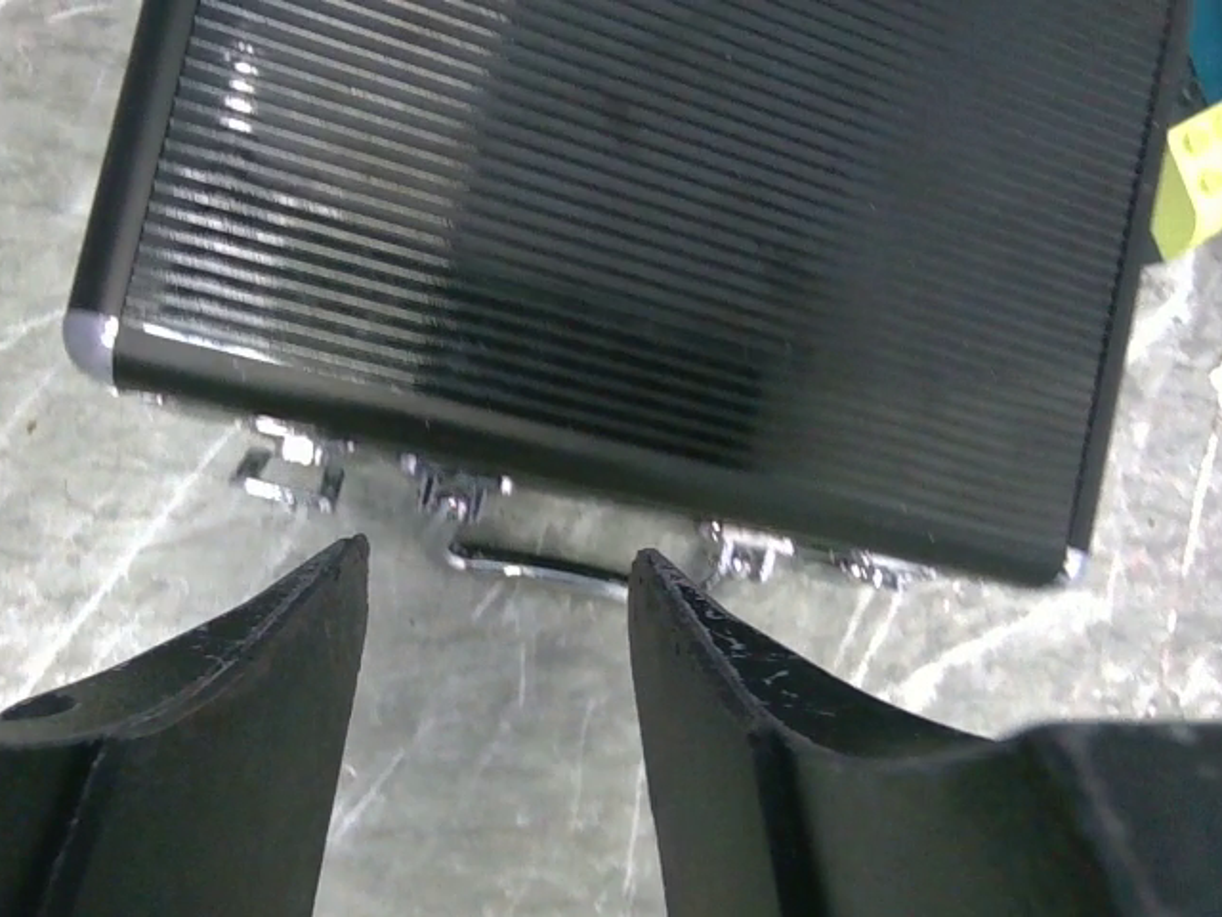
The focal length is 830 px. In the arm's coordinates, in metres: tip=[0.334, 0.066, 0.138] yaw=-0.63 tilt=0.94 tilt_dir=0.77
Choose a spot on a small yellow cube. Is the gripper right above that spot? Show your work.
Small yellow cube: at (1209, 163)
Going straight down, the gripper lands at: (424, 527)
Error right in the image ≈ 0.286 m
Error up in the image ≈ 0.138 m
Image right, in the arm's axes = (cos(yaw), sin(yaw)) = (cos(-0.63), sin(-0.63)) = (0.808, -0.589)
Image up, in the arm's axes = (-sin(yaw), cos(yaw)) = (0.589, 0.808)
Move = error right × image right + error up × image up = 0.286 × (0.808, -0.589) + 0.138 × (0.589, 0.808) = (0.312, -0.057) m
New position = tip + move = (0.334, 0.066) + (0.312, -0.057) = (0.646, 0.009) m
Length of the move = √(0.312² + (-0.057)²) = 0.317 m
Lined up (within 0.02 m)? 0.317 ≥ 0.02, so no
